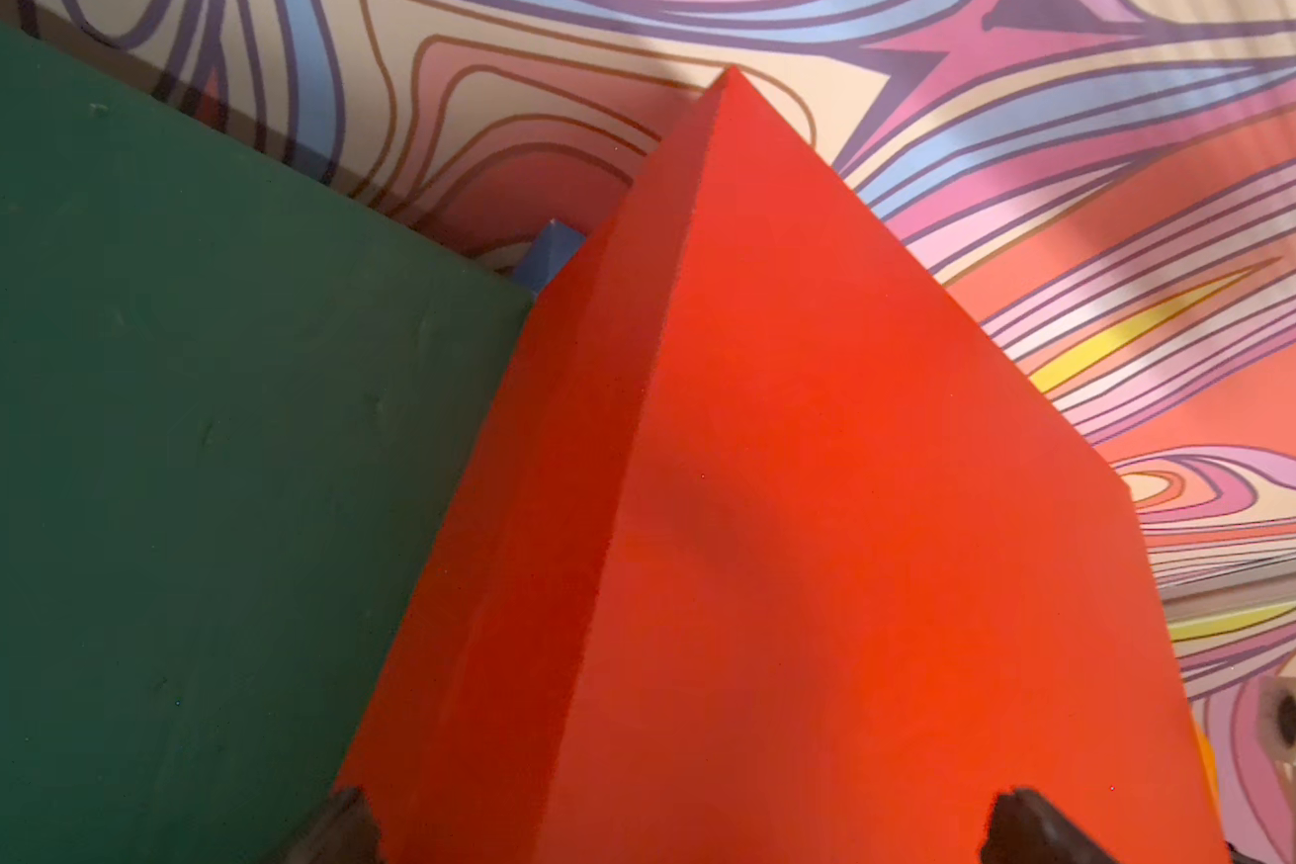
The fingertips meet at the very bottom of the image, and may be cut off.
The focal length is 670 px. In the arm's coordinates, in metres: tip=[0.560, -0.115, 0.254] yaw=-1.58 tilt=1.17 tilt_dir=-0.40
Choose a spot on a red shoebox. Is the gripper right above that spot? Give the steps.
Red shoebox: pixel (752, 535)
Spot straight below the gripper: (636, 829)
Error right in the picture ≈ 0.026 m
Error up in the picture ≈ 0.051 m
Picture right, in the arm's axes = (cos(yaw), sin(yaw)) = (cos(-1.58), sin(-1.58)) = (-0.009, -1.000)
Picture up, in the arm's axes = (-sin(yaw), cos(yaw)) = (1.000, -0.009)
Move = error right × picture right + error up × picture up = 0.026 × (-0.009, -1.000) + 0.051 × (1.000, -0.009) = (0.051, -0.026) m
Goal = tip + move = (0.560, -0.115) + (0.051, -0.026) = (0.611, -0.141) m
Length of the move = √(0.051² + (-0.026)²) = 0.057 m
Lined up (within 0.02 m)? 0.057 ≥ 0.02, so no
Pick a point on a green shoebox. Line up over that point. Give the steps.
Green shoebox: pixel (85, 431)
Spot straight below the gripper: (636, 829)
Error right in the picture ≈ -0.090 m
Error up in the picture ≈ 0.083 m
Picture right, in the arm's axes = (cos(yaw), sin(yaw)) = (cos(-1.58), sin(-1.58)) = (-0.009, -1.000)
Picture up, in the arm's axes = (-sin(yaw), cos(yaw)) = (1.000, -0.009)
Move = error right × picture right + error up × picture up = -0.090 × (-0.009, -1.000) + 0.083 × (1.000, -0.009) = (0.084, 0.089) m
Goal = tip + move = (0.560, -0.115) + (0.084, 0.089) = (0.644, -0.026) m
Length of the move = √(0.084² + 0.089²) = 0.122 m
Lined up to begin with (within 0.02 m)? 0.122 ≥ 0.02, so no
